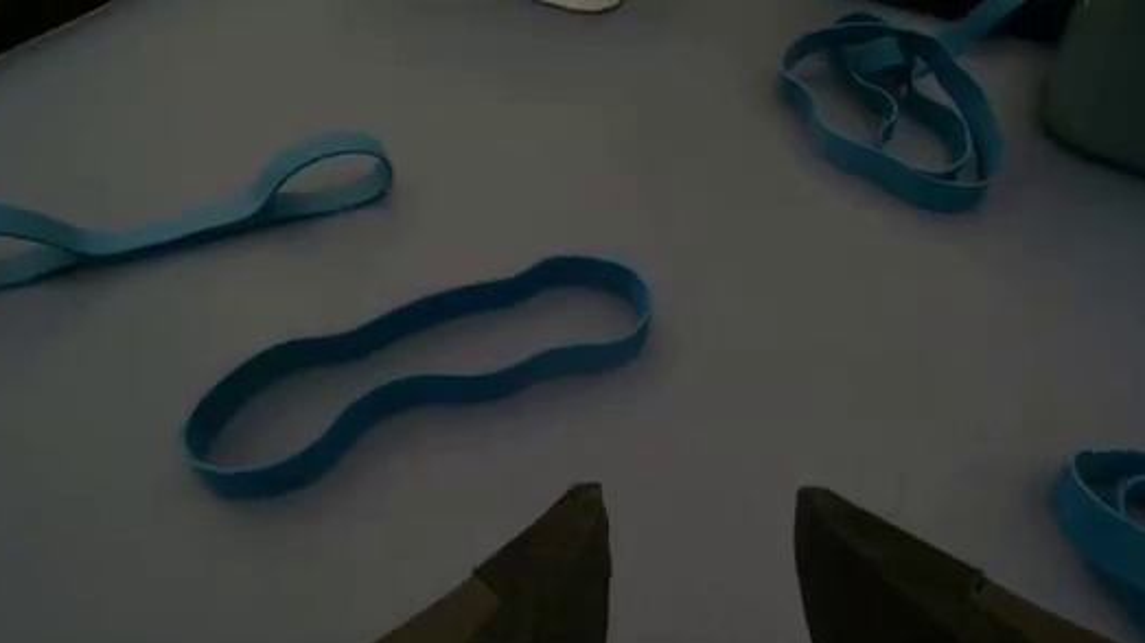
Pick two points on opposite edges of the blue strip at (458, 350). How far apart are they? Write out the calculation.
Real size: about 15.5 cm
Edge pixels: (189, 453), (641, 281)
Size in pixels = sqrt((641 - 189)^2 + (453 - 281)^2) = 484 px
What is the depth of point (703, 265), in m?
0.29
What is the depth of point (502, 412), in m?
0.23
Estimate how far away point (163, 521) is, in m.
0.20
